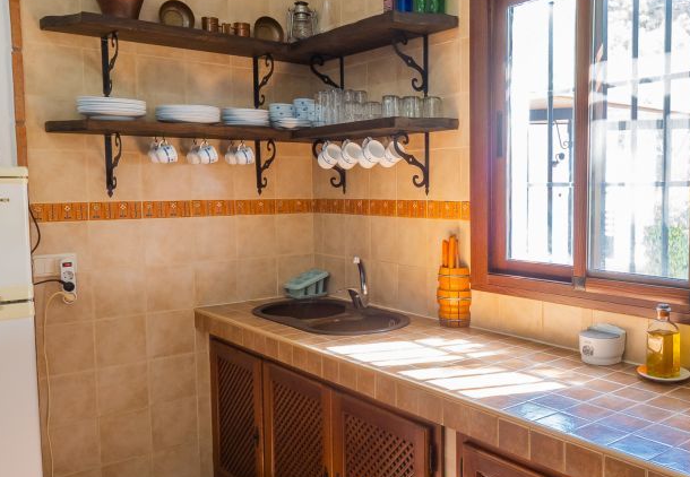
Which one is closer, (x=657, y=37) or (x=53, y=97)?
(x=657, y=37)

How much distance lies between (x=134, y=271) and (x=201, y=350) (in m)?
0.49

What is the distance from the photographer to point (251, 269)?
11.3 feet

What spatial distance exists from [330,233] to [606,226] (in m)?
1.66

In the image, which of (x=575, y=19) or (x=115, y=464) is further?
(x=115, y=464)

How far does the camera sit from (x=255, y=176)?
3.40 metres

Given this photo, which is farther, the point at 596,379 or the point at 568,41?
the point at 568,41

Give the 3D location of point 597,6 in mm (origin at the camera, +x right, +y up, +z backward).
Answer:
(851, 785, -2035)

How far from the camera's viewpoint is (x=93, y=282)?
10.2 ft

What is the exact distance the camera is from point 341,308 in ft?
10.5

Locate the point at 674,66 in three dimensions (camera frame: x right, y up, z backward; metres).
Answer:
(1.01, 0.53, -1.81)

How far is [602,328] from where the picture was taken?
1978 millimetres

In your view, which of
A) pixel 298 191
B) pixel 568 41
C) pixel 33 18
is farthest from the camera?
pixel 298 191

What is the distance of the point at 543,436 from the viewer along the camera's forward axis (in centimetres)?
151

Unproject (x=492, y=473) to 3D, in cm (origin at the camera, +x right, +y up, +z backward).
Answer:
(40, -63, -171)

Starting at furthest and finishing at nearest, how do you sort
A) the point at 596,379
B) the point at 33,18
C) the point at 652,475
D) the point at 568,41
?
the point at 33,18, the point at 568,41, the point at 596,379, the point at 652,475

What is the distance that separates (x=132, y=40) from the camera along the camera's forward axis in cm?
307

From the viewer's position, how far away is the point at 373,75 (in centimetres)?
308

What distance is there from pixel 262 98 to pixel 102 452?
1.77 meters

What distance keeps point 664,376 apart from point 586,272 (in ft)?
1.65

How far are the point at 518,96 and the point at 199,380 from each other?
2.04 m

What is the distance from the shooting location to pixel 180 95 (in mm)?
3244

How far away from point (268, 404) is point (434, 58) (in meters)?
1.59
